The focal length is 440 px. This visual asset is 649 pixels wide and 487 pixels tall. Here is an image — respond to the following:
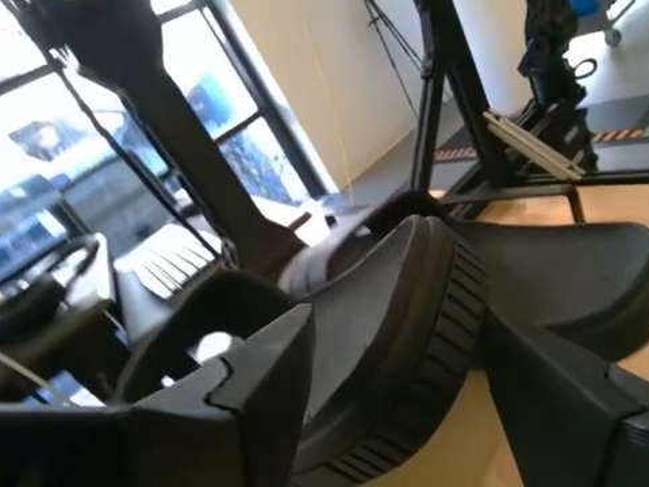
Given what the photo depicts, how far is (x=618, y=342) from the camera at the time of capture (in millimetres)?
152

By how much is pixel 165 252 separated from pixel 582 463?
3.033 ft

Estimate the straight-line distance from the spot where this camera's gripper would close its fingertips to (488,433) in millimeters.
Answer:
280

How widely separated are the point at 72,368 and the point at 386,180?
9.400ft

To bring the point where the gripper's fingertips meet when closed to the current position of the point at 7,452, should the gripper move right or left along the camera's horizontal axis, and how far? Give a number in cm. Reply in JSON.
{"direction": "left", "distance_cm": 4.5}

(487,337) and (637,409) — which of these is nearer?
(637,409)

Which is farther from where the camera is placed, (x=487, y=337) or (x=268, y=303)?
(x=268, y=303)

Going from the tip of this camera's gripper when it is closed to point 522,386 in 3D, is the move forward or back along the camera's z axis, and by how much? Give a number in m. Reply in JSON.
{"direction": "back", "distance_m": 0.027}

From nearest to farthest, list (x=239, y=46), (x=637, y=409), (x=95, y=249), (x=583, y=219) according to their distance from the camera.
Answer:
(x=637, y=409)
(x=583, y=219)
(x=95, y=249)
(x=239, y=46)

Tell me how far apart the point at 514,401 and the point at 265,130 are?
355.2 cm

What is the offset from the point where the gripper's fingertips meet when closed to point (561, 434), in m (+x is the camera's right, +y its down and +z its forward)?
(0.020, 0.011, -0.040)

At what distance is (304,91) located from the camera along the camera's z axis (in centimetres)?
331.2

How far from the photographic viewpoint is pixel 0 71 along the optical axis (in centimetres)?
255.6

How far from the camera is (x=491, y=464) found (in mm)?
309

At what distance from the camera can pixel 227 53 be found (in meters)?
3.323

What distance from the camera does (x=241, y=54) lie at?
132.10 inches

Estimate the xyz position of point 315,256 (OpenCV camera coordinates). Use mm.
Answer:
(-4, 7, 244)

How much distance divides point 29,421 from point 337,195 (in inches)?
139.47

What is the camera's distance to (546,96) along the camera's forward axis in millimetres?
738

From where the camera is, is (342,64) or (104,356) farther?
(342,64)

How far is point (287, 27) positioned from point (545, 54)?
284.1 cm

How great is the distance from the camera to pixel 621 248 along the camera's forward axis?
17.0cm

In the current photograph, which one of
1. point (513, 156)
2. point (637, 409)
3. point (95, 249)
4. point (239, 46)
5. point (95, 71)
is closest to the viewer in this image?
point (637, 409)

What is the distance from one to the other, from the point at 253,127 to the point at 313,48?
745 millimetres

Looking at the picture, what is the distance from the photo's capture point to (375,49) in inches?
138.58

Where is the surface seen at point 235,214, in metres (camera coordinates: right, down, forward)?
(-0.080, -0.026, 0.407)

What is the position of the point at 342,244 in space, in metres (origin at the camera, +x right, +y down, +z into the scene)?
(0.010, 0.000, 0.240)
